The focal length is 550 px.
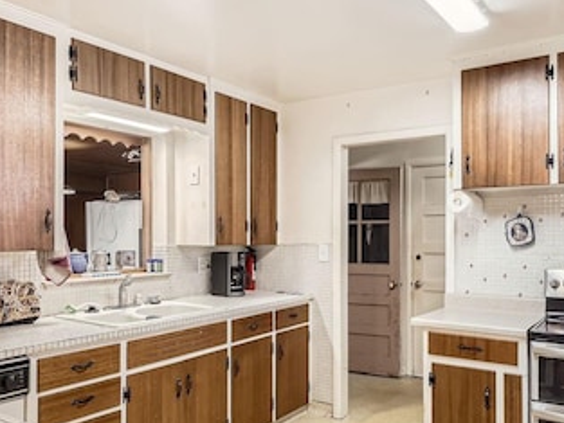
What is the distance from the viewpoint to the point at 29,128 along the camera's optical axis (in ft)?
8.37

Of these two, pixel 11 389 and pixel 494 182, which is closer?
pixel 11 389

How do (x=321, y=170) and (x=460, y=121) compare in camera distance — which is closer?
(x=460, y=121)

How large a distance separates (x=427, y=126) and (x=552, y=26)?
102 cm

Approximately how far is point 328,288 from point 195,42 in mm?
2021

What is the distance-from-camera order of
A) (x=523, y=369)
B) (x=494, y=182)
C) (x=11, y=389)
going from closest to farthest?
1. (x=11, y=389)
2. (x=523, y=369)
3. (x=494, y=182)

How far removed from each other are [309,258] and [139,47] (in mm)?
1965

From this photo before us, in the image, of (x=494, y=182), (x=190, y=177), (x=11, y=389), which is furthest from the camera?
(x=190, y=177)

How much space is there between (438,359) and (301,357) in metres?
1.34

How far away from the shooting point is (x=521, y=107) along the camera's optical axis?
10.3 ft

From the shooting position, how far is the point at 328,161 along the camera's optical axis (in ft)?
13.7

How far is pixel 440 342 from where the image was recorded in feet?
9.64

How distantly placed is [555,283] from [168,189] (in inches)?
97.4

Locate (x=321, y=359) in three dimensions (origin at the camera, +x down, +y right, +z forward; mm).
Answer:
(1129, 302, 4132)

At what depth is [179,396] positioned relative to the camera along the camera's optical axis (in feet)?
9.62

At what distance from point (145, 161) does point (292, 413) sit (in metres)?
2.08

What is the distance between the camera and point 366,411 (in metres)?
4.15

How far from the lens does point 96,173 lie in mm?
3514

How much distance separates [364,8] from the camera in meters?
2.60

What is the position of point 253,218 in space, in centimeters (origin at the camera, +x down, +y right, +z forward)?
(6, -21, 406)

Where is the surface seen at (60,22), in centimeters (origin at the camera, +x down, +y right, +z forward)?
(-92, -108, 271)

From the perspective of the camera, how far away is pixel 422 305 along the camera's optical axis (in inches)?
205

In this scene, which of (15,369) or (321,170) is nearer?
(15,369)
